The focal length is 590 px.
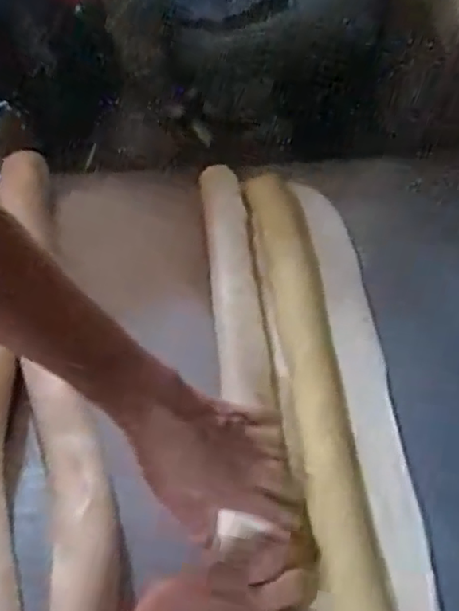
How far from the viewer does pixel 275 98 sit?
2.935ft

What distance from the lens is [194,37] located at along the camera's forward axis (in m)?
0.814

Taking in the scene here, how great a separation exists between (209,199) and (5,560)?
1.400 ft

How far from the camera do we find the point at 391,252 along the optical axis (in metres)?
0.947

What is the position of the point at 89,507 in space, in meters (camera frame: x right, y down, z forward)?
(-0.117, 0.168, 0.500)

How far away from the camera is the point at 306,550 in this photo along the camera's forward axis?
49.4cm

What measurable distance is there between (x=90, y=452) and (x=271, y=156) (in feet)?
2.058

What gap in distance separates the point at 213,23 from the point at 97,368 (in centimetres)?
55.4

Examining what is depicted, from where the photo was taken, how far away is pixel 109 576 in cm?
46.6

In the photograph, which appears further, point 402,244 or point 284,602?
point 402,244

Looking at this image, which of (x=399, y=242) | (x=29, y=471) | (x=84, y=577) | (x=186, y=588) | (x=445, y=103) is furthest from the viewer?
(x=399, y=242)

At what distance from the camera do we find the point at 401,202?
934 millimetres

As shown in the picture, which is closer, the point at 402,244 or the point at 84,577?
the point at 84,577

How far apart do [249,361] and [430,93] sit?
0.511 meters

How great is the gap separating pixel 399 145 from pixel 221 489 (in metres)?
0.662

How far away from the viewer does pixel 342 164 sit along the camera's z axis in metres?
0.962

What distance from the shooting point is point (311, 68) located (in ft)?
2.776

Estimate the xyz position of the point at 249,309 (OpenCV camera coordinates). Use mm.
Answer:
(21, 4, 623)

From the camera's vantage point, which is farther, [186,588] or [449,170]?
[449,170]

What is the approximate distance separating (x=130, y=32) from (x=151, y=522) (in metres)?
0.679

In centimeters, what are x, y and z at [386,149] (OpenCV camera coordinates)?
(25.1, -25.0, 93.9)

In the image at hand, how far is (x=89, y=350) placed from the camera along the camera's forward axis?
41.1 cm

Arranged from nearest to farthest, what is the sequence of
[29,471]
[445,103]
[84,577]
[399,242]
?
[84,577]
[29,471]
[445,103]
[399,242]
